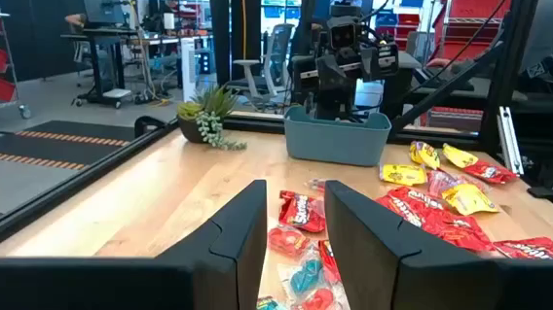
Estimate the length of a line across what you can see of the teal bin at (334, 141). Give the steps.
Physical size: about 18.5 cm
Opposite edges: (286, 131), (386, 141)
Size in pixels = sqrt((386 - 286)^2 + (141 - 131)^2) = 100 px
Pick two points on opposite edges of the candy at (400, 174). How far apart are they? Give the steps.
Physical size: about 7.7 cm
Opposite edges: (379, 174), (425, 176)
Size in pixels = sqrt((425 - 379)^2 + (176 - 174)^2) = 46 px
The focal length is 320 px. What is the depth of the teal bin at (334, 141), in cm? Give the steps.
Distance from the camera = focal length * physical size / size in pixels = 320 * 18.5 / 100 = 59.2 cm
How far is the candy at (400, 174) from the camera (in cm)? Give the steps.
Distance from the camera = focal length * physical size / size in pixels = 320 * 7.7 / 46 = 53.6 cm
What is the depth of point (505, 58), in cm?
65.1
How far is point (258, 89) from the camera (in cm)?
341.5
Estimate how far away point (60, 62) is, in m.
4.753
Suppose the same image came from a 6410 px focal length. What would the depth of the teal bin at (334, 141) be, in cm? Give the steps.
Distance from the camera = focal length * physical size / size in pixels = 6410 * 18.5 / 100 = 1185.8 cm
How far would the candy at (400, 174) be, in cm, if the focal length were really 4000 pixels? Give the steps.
Distance from the camera = focal length * physical size / size in pixels = 4000 * 7.7 / 46 = 669.6 cm
